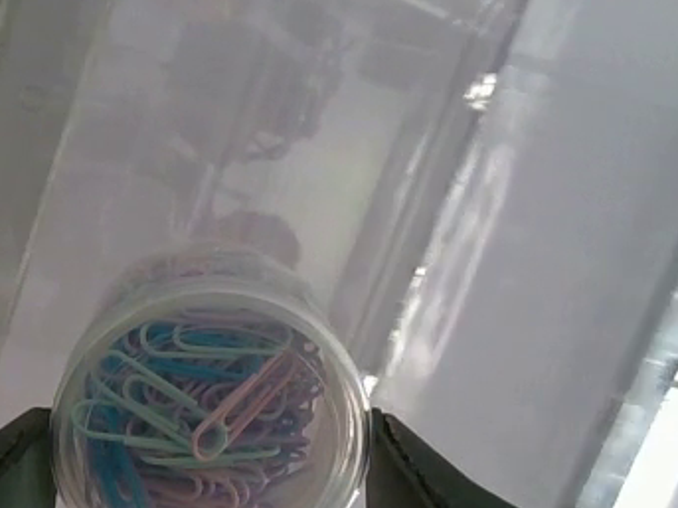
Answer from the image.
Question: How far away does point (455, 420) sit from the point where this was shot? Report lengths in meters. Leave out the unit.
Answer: 0.474

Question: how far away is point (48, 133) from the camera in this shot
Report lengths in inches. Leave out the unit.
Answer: 12.9

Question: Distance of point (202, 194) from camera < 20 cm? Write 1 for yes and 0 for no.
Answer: 0

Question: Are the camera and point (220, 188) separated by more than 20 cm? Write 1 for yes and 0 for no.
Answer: 1

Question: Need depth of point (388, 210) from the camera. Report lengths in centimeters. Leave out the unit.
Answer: 42.1

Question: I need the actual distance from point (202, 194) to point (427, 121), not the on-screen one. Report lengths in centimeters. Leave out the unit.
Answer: 12.4

